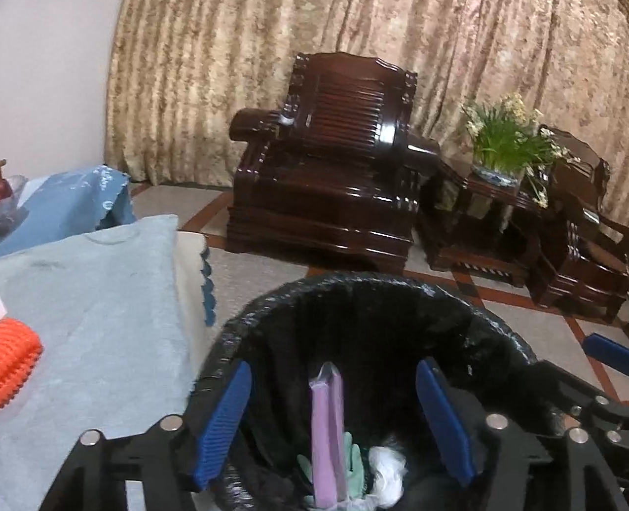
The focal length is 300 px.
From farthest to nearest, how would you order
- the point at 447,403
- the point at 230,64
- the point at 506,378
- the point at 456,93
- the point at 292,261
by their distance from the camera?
the point at 230,64
the point at 456,93
the point at 292,261
the point at 506,378
the point at 447,403

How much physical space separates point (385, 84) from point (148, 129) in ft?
5.42

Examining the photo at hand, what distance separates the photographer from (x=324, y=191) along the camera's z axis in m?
1.15

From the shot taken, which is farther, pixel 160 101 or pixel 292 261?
pixel 160 101

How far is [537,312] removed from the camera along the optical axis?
1.21 metres

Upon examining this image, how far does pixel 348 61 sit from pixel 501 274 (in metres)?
1.46

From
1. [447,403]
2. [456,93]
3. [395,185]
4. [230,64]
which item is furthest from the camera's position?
[230,64]

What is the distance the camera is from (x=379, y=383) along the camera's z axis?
14.98 inches

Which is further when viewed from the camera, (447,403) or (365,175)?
(365,175)

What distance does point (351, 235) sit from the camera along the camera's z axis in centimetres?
120.1

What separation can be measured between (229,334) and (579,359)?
4.988 feet

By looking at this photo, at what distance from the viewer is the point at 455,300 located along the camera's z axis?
32.8 centimetres

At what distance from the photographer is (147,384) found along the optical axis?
203 mm

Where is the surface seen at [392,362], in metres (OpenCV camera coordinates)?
(0.102, 0.139, 0.368)

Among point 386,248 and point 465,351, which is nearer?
point 465,351

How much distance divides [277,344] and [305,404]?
12.0 cm

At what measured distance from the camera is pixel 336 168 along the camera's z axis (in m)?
1.48

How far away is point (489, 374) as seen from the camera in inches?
11.39

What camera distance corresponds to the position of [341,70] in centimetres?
147.9

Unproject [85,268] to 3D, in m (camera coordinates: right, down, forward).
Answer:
(-0.311, 0.009, 0.322)

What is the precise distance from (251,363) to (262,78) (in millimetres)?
1903

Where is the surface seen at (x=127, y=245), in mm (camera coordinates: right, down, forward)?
(-258, -19, 360)

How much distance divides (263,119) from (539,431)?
120.4 cm
